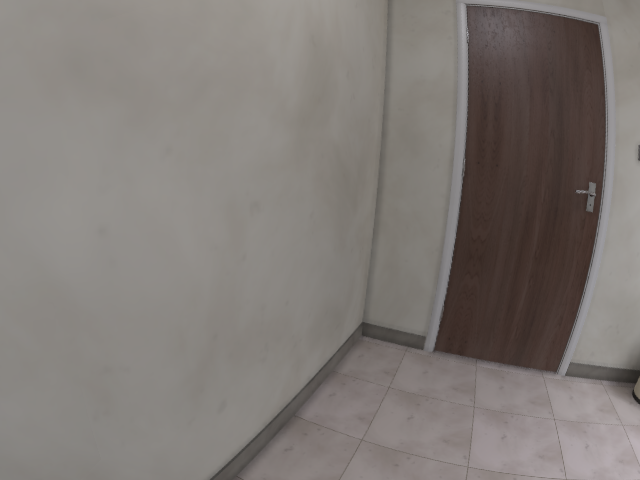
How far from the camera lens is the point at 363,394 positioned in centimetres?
134.5

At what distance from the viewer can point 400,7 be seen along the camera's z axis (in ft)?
4.878

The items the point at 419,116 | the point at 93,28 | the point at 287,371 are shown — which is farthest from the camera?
the point at 419,116

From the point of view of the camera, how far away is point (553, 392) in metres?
1.251

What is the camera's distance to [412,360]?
5.390ft

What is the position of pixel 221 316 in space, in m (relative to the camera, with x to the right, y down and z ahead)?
(-0.233, 0.181, 0.729)

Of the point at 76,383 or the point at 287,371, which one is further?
the point at 287,371

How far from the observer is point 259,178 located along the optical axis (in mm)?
785

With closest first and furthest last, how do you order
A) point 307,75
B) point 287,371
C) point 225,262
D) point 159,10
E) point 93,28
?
point 93,28
point 159,10
point 225,262
point 307,75
point 287,371

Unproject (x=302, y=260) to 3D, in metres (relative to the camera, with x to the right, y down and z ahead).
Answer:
(-0.058, 0.068, 1.067)

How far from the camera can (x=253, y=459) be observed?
3.032 ft

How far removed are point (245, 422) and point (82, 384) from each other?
0.601 metres

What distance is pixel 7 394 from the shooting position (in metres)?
0.271

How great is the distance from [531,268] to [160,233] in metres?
1.665

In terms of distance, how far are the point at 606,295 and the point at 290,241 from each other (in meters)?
1.677

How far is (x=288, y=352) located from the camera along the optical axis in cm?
107.6

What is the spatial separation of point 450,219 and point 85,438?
5.518 feet

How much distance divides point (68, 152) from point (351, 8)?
1.215 metres

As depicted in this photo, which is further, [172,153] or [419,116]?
[419,116]

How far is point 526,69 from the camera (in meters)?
1.275

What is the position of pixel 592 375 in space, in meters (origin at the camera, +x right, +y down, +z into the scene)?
(1.585, 0.788, 1.294)

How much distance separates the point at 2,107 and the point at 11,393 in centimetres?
39.4

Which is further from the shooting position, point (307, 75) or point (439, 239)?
point (439, 239)
